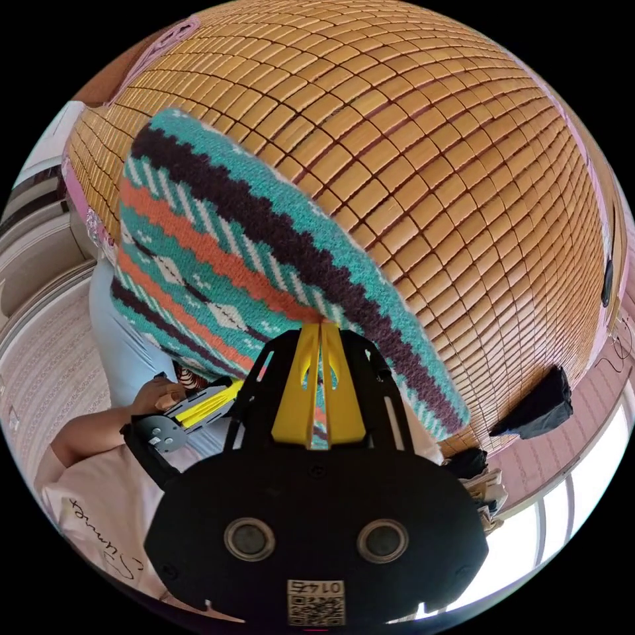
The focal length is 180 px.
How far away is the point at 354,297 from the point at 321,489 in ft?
0.501

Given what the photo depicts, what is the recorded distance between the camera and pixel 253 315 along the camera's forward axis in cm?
19.0

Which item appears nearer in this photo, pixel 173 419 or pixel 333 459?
pixel 333 459

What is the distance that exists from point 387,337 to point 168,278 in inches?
10.02

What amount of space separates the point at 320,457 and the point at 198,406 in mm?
276

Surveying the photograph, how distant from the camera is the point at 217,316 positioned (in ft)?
0.642

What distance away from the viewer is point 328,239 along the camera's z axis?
0.483 feet

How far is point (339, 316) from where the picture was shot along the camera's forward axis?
17.9 centimetres

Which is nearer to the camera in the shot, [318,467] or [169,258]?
[318,467]

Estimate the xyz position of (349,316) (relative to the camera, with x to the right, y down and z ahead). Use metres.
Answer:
(0.030, -0.008, 0.180)

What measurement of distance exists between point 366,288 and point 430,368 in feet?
0.449

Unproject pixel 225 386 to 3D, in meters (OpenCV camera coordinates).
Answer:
(-0.144, 0.096, 0.258)

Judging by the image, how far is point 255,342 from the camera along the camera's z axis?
21.3 cm

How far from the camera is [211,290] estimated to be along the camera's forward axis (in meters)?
0.176

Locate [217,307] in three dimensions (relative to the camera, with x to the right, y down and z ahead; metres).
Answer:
(-0.112, -0.019, 0.189)

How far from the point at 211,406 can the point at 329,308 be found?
0.822ft

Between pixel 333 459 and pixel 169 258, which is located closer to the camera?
pixel 333 459

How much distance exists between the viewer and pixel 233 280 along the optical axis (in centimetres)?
16.8

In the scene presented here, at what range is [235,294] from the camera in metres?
0.177

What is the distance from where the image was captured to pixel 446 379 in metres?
0.220

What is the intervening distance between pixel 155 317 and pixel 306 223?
0.795 ft
